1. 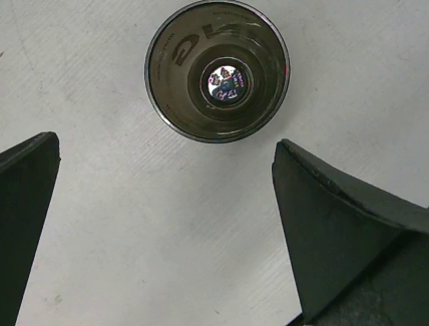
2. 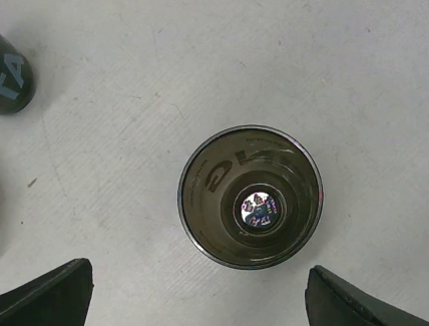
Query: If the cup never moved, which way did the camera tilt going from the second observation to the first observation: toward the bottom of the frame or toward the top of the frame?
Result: toward the bottom of the frame
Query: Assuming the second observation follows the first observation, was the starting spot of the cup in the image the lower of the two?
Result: no
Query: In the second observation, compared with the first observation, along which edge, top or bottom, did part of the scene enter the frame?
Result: top
